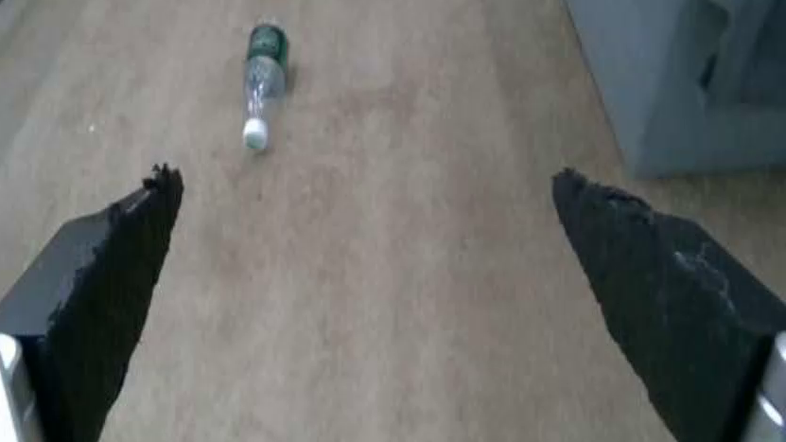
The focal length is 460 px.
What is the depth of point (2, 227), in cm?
67.2
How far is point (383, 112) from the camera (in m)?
0.605
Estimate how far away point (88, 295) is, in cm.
7.7
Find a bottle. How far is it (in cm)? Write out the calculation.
Pixel: (267, 52)
Opposite edges: (244, 86), (284, 89)
Span in pixels = √((284 − 244)² + (89 − 86)²) = 40 px
True span ≈ 5.8 cm
Distance = focal length × true span / span in pixels = 460 × 5.8 / 40 = 66.7 cm
